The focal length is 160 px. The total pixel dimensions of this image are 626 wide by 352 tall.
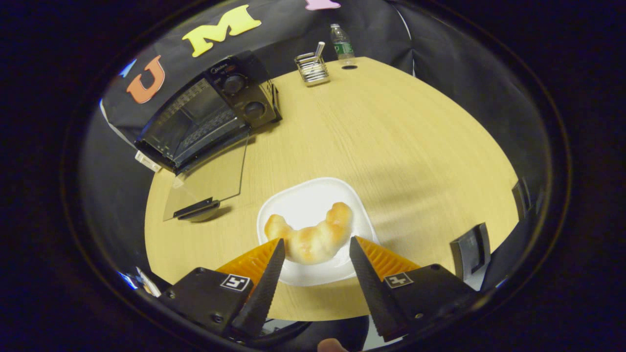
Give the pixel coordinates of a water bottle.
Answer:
(342,43)

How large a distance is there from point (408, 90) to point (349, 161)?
0.26 m

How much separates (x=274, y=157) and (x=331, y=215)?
0.490 ft

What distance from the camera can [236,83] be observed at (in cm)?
18.7

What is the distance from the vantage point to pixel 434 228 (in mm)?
133

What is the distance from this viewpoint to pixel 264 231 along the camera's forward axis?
171 mm

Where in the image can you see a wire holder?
(311, 67)

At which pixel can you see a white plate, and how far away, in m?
(305, 198), 0.200 m

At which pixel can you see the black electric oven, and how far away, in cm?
(205,113), 39.4 cm

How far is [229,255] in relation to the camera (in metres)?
0.19

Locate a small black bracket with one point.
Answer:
(471, 250)

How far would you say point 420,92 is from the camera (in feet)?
0.78

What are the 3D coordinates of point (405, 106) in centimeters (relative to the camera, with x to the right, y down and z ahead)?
(17.2, -15.5, 22.9)

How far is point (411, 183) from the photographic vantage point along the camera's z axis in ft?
0.55

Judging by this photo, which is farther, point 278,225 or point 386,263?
point 278,225

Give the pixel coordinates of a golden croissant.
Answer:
[311,237]

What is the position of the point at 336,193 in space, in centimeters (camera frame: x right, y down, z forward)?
(2.8, 2.0, 19.1)

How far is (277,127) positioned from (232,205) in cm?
18.8

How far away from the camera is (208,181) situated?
29.2cm

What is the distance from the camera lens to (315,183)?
0.21 m

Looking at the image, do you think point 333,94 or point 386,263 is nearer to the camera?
point 386,263

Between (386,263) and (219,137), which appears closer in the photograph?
(386,263)

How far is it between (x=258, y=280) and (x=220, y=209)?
211 mm
